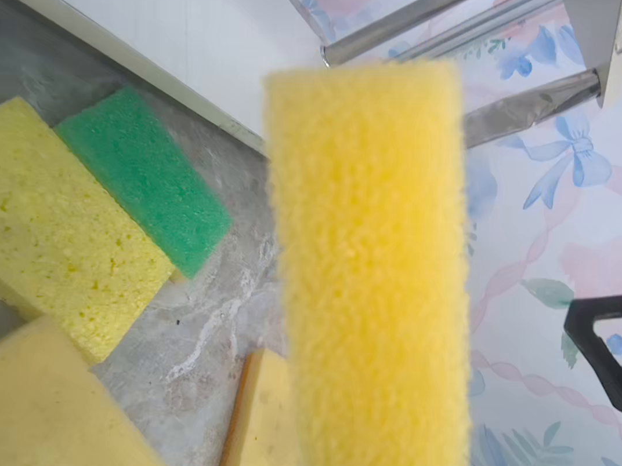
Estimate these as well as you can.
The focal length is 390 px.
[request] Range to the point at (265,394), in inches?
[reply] 12.7 inches
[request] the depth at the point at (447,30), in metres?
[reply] 0.777 metres
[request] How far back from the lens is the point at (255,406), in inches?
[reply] 12.3 inches
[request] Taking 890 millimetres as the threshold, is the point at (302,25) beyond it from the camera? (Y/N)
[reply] N
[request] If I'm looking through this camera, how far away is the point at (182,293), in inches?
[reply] 12.3 inches
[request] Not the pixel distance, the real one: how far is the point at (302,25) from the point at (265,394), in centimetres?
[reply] 37.6 centimetres
